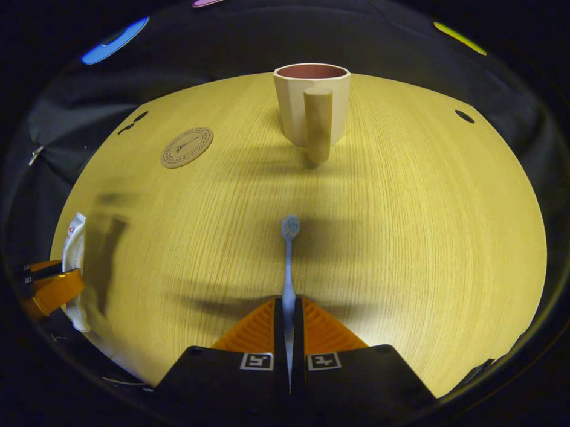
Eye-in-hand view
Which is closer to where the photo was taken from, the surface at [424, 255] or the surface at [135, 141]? the surface at [424, 255]
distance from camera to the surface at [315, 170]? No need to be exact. 20 centimetres
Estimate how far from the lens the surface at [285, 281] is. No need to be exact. 15 centimetres
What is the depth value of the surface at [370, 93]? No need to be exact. 28 centimetres
